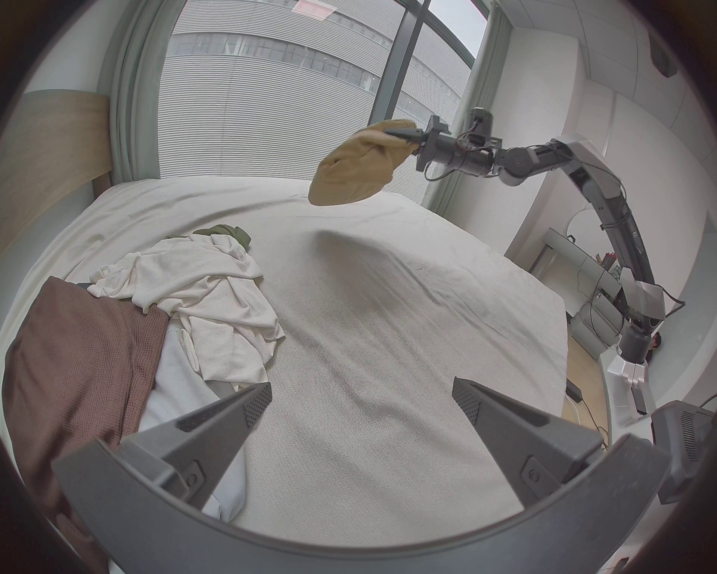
point <226, 365> z-depth (cm): 15.0
point <463, 151> z-depth (cm): 28.2
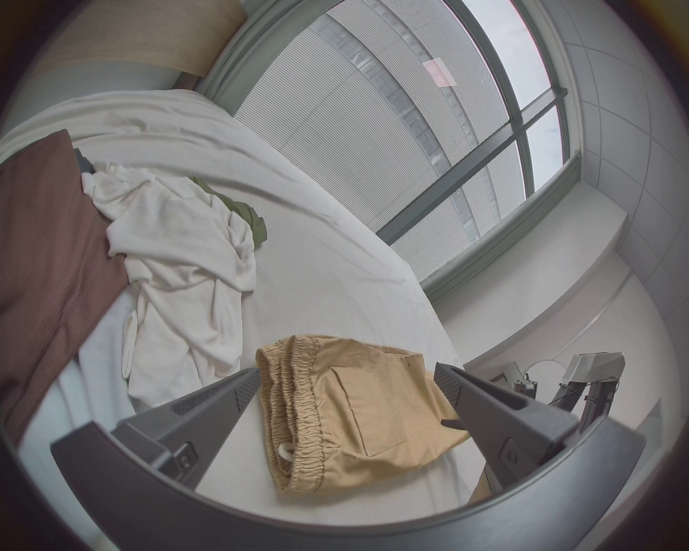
point <249, 372> z-depth (cm): 8.3
point <188, 176> z-depth (cm): 24.7
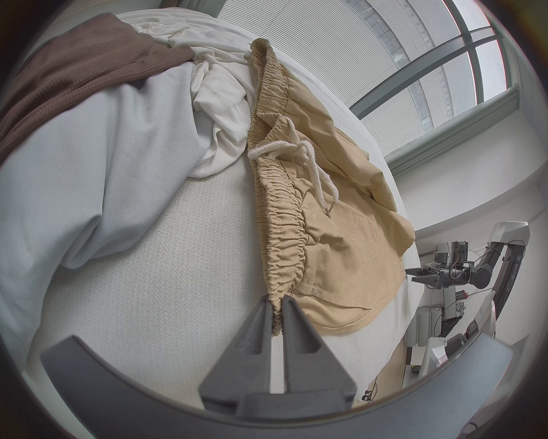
point <359, 333> z-depth (cm): 14.6
point <320, 131> z-depth (cm): 14.1
